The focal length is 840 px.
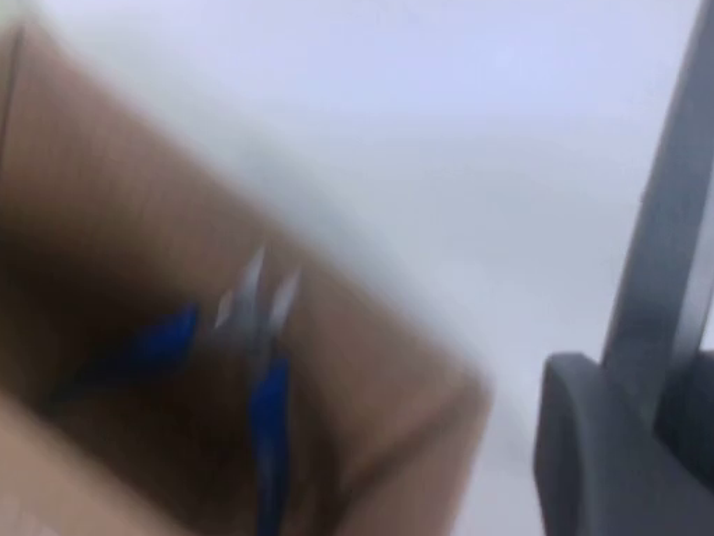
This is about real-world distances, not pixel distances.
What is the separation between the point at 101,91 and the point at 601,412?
0.844ft

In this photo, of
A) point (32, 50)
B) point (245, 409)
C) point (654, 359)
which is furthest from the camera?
point (245, 409)

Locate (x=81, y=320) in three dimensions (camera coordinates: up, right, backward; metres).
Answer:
(-0.025, -0.130, -0.393)

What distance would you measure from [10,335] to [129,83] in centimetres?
15.5

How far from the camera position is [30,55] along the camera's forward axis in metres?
0.308

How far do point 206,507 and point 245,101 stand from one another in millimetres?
208

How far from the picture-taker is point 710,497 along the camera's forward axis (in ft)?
0.266

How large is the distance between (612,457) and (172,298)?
0.979ft

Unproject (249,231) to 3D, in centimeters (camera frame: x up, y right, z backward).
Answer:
(1.5, -4.2, -32.7)

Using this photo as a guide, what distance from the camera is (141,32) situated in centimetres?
44.2

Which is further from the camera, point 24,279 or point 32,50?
point 24,279

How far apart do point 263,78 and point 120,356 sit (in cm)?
16.3

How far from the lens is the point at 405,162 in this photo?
43.1cm

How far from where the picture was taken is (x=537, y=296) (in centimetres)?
42.0

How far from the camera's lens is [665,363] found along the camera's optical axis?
0.113 metres

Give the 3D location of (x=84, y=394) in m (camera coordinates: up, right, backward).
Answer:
(-0.057, -0.123, -0.376)

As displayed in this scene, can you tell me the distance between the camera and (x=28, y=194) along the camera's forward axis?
0.359m

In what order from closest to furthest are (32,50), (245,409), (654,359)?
(654,359), (32,50), (245,409)

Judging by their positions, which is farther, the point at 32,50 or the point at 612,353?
the point at 32,50

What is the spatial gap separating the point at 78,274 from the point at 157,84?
0.399 ft

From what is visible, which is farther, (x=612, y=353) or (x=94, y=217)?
(x=94, y=217)

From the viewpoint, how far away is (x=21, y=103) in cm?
32.5

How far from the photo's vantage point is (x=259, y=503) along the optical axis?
1.193 feet
